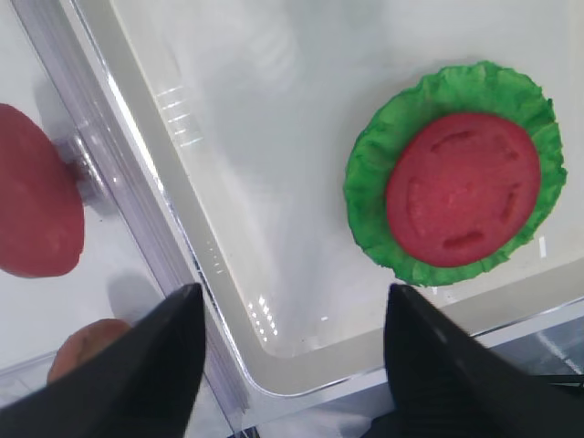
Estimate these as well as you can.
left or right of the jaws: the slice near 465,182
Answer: right
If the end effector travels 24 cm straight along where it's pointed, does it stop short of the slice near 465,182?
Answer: no
